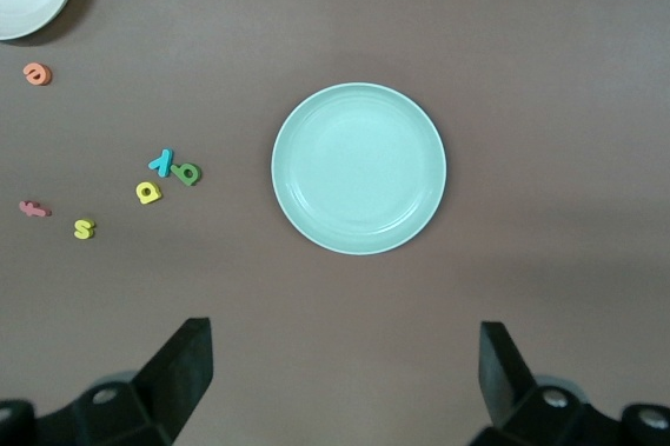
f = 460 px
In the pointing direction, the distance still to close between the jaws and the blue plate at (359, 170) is 37.9 centimeters.
